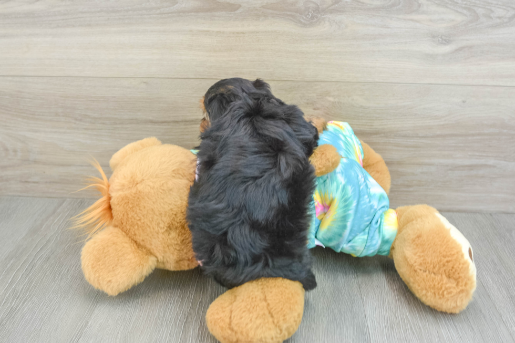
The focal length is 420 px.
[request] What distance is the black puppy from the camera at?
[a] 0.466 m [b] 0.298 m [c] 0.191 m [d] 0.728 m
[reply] a
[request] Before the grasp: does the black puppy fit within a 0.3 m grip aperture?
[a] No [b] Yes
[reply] b
